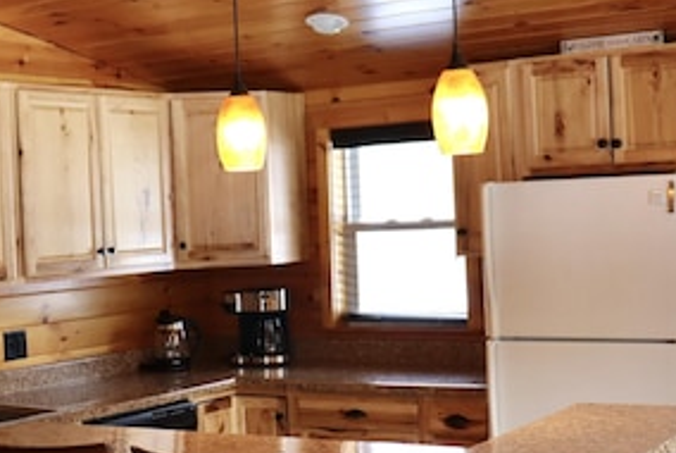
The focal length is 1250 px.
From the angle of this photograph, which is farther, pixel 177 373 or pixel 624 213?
pixel 177 373

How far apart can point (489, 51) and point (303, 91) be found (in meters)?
0.93

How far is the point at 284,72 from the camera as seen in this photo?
5.21 m

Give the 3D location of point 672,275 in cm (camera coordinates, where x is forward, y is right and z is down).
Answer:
(399, 107, 16)

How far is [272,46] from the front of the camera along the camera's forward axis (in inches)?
194

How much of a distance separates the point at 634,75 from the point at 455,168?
2.57ft

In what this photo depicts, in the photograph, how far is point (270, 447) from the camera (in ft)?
8.82

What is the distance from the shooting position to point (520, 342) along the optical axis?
14.0 ft

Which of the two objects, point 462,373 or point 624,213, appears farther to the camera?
point 462,373

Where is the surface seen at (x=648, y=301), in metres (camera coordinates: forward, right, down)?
(4.04, 1.01, 0.24)

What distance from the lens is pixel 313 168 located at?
17.5ft

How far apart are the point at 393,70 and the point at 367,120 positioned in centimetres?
26

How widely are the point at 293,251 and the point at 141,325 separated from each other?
77 cm

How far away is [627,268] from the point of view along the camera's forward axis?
4078 millimetres

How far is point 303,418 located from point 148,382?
2.03 feet

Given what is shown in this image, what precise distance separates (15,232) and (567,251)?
1923 mm

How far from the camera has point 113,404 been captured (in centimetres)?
433

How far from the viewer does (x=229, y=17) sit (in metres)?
4.65

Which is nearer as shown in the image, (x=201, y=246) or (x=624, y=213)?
(x=624, y=213)

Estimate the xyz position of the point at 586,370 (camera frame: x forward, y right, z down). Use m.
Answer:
(4.16, 0.83, 0.48)

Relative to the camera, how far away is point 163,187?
504 cm
